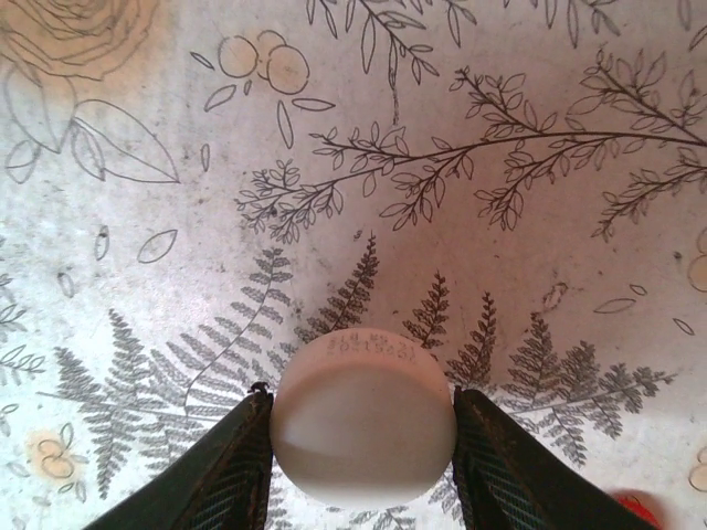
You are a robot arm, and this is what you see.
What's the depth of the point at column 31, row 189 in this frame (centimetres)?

~9.8 centimetres

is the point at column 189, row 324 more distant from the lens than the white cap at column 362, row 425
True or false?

true

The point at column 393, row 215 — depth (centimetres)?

~9.7 centimetres

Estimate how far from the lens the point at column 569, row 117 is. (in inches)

~3.5 inches

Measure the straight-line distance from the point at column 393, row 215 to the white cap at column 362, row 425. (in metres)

~0.045 metres

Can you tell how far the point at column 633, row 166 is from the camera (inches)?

~3.6 inches

